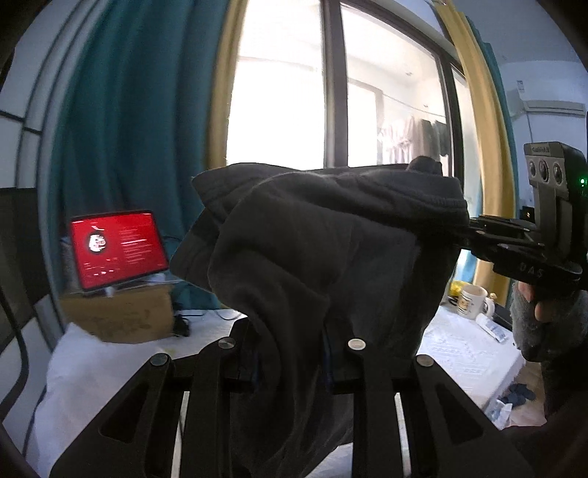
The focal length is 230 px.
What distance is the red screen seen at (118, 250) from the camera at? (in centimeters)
38.9
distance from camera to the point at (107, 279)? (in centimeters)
34.3
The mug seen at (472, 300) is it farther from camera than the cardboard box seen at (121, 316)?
yes
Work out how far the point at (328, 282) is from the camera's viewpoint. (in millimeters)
105
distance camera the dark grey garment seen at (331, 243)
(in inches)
4.2
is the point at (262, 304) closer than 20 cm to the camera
yes
